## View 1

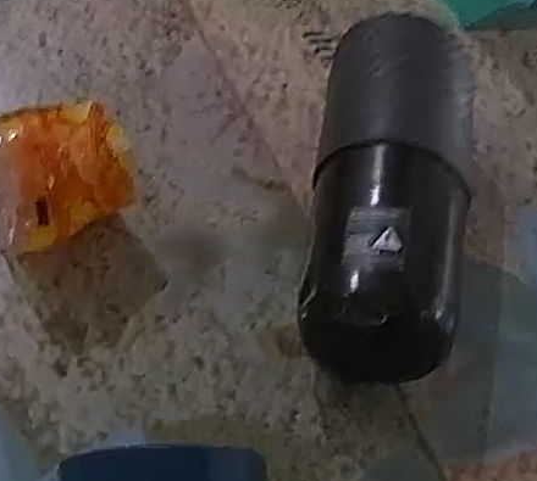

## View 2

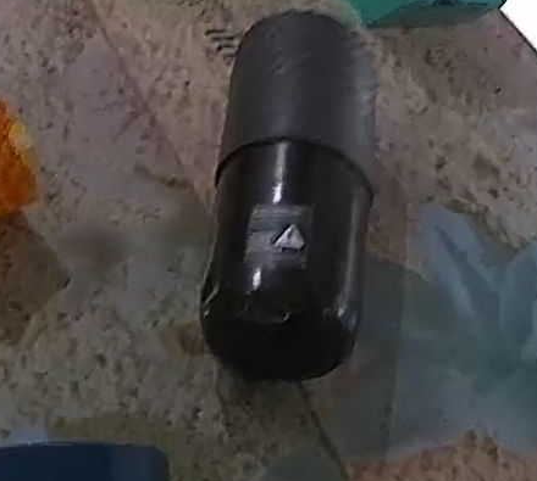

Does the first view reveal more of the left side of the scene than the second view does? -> Yes
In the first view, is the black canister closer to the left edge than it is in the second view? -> No
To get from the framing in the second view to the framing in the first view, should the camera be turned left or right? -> Left
